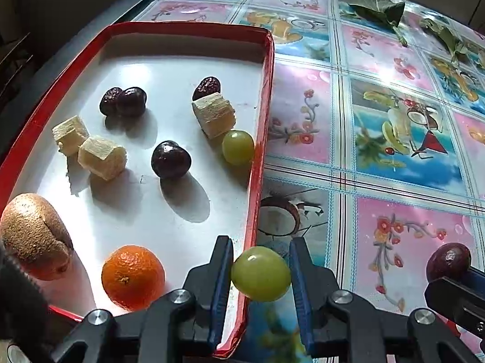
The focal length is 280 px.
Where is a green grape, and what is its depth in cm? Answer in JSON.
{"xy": [260, 273], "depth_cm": 10.6}
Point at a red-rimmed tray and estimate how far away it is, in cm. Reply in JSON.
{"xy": [178, 221], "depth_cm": 17.5}
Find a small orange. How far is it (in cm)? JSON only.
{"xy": [133, 275], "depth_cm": 12.2}
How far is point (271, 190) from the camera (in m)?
0.199
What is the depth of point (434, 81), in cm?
31.6
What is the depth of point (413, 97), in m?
0.284
